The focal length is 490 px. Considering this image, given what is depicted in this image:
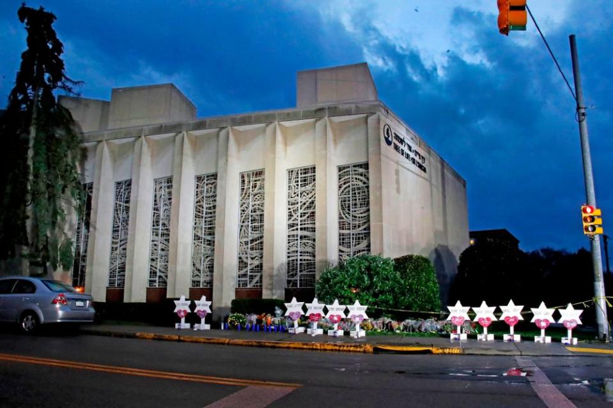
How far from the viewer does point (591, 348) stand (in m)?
11.6

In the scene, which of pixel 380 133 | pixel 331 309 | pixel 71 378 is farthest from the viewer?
pixel 380 133

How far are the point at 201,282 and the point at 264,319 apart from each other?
8.87 m

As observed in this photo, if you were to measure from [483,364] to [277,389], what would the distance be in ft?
15.4

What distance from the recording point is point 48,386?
650 cm

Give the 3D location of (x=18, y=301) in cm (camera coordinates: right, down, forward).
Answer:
(-774, 261, 1328)

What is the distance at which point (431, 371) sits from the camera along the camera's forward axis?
8320 millimetres

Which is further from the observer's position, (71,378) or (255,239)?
(255,239)

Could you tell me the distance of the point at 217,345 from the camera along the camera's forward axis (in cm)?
1271

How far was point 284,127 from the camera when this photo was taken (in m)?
23.5

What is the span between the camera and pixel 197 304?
16.2 m

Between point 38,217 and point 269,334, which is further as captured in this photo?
point 38,217

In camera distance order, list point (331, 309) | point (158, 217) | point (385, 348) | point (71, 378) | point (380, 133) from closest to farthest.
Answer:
1. point (71, 378)
2. point (385, 348)
3. point (331, 309)
4. point (380, 133)
5. point (158, 217)

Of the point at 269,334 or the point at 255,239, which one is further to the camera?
the point at 255,239

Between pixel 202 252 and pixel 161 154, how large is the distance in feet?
19.6

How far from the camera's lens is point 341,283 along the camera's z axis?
16766 mm

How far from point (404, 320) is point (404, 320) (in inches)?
19.3

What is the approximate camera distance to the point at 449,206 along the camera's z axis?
3169 cm

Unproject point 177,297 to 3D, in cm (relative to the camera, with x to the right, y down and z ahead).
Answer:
(-612, 443, 2347)

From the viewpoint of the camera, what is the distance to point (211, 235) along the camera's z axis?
79.4ft

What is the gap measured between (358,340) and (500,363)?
14.7ft

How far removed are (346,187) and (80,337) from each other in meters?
12.6

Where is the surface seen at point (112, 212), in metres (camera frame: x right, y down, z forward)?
(-10.45, 0.48, 26.61)
